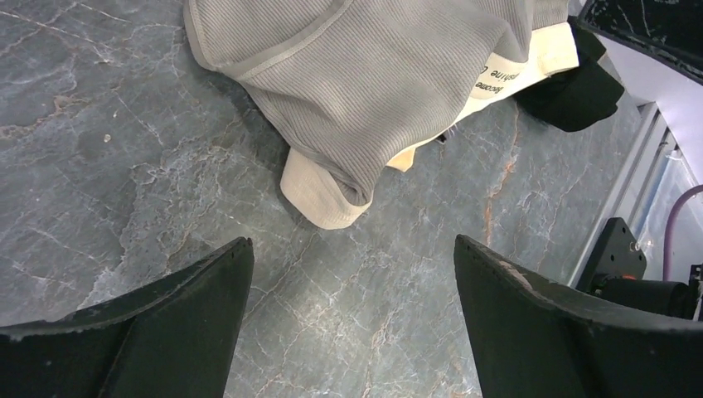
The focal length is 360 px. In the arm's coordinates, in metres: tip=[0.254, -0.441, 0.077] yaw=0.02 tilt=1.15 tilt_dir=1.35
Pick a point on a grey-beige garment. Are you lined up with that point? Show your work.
Grey-beige garment: at (357, 70)
Going straight down, the gripper lands at: (300, 253)
Error right in the picture ≈ 0.009 m
Error up in the picture ≈ 0.089 m
Picture right, in the arm's axes = (cos(yaw), sin(yaw)) = (cos(0.02), sin(0.02)) = (1.000, 0.020)
Picture up, in the arm's axes = (-sin(yaw), cos(yaw)) = (-0.020, 1.000)
Move = error right × picture right + error up × picture up = 0.009 × (1.000, 0.020) + 0.089 × (-0.020, 1.000) = (0.007, 0.089) m
Target = tip + move = (0.254, -0.441) + (0.007, 0.089) = (0.261, -0.352) m
Length of the move = √(0.007² + 0.089²) = 0.089 m
Lined up (within 0.02 m)? 0.089 ≥ 0.02, so no
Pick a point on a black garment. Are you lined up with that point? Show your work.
Black garment: at (572, 99)
Going straight down, the gripper lands at: (300, 253)
Error right in the picture ≈ 0.208 m
Error up in the picture ≈ 0.124 m
Picture right, in the arm's axes = (cos(yaw), sin(yaw)) = (cos(0.02), sin(0.02)) = (1.000, 0.020)
Picture up, in the arm's axes = (-sin(yaw), cos(yaw)) = (-0.020, 1.000)
Move = error right × picture right + error up × picture up = 0.208 × (1.000, 0.020) + 0.124 × (-0.020, 1.000) = (0.206, 0.128) m
Target = tip + move = (0.254, -0.441) + (0.206, 0.128) = (0.460, -0.313) m
Length of the move = √(0.206² + 0.128²) = 0.243 m
Lined up (within 0.02 m)? 0.243 ≥ 0.02, so no
